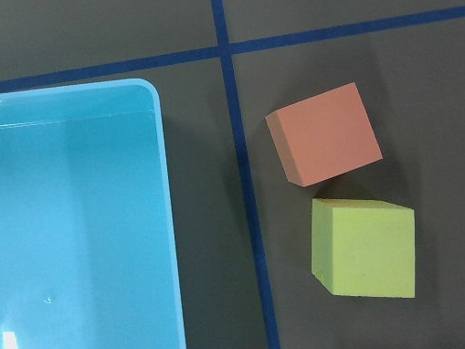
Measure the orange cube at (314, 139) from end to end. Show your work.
Physical size ~ 7.6 cm
Opposite edges: (278, 153), (369, 119)
Size in pixels = sqrt((369 - 278)**2 + (153 - 119)**2) = 97 px
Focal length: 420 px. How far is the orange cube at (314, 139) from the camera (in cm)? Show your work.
Distance = focal length * physical size / size in pixels = 420 * 7.6 / 97 = 32.9 cm
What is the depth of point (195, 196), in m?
0.37
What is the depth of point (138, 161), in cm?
37.3
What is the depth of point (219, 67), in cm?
37.6
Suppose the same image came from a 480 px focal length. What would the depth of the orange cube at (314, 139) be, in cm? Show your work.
Distance = focal length * physical size / size in pixels = 480 * 7.6 / 97 = 37.6 cm
